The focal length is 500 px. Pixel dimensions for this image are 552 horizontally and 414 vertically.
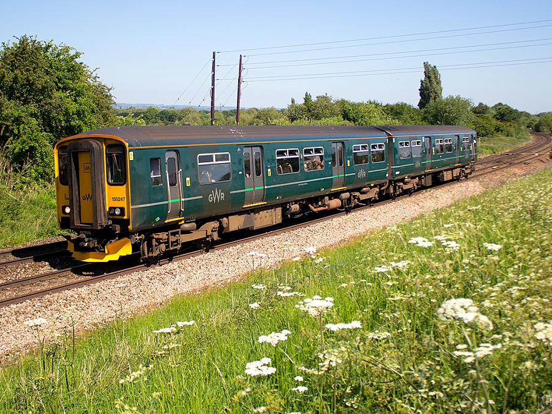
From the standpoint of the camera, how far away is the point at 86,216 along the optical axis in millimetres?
11209

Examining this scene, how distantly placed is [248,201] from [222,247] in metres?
1.39

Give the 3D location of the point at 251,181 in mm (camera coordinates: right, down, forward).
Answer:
(-668, -684, 13458)

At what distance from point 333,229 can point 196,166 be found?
17.3 feet

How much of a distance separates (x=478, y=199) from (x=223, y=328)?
9.50 meters

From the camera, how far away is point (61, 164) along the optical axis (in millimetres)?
11854

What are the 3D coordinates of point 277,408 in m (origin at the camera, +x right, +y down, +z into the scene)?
(0.01, 1.32, 3.28)

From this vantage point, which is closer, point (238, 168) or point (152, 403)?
point (152, 403)

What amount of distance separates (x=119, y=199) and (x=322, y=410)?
821 centimetres

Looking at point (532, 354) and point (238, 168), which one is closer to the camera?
point (532, 354)

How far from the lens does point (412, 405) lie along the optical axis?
3305 millimetres

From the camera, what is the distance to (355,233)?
580 inches

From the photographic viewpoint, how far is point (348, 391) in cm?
331

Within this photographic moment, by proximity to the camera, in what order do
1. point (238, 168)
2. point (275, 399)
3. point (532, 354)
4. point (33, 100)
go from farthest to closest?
1. point (33, 100)
2. point (238, 168)
3. point (275, 399)
4. point (532, 354)

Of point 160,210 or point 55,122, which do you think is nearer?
point 160,210

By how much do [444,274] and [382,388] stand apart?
142 centimetres

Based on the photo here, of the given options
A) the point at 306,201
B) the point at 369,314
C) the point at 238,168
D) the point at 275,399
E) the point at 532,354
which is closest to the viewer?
the point at 532,354

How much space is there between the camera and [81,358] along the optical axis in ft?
18.7

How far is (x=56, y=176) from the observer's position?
38.9 feet

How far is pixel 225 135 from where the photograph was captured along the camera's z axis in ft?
42.3

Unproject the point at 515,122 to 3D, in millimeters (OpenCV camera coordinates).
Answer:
(36420, -12907, 76342)

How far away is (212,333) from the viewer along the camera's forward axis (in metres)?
5.68

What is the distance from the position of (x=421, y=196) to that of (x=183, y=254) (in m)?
12.6
